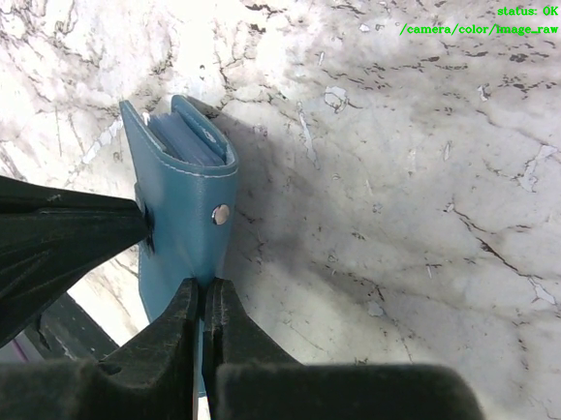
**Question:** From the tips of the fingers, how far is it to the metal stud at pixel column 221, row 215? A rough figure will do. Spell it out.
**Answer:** Thirty-two millimetres

